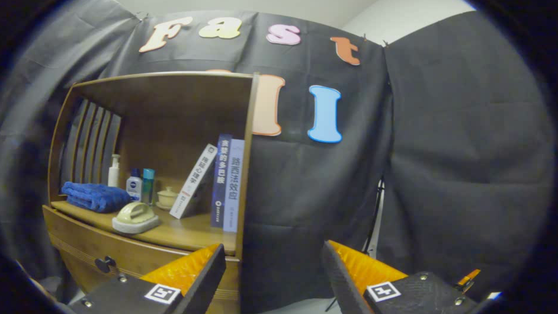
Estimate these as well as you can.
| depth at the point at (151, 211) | 38.8 cm |
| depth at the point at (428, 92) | 72.7 cm |
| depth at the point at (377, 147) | 90.6 cm |
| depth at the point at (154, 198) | 58.4 cm |
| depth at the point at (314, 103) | 83.3 cm |
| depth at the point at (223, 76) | 36.3 cm |
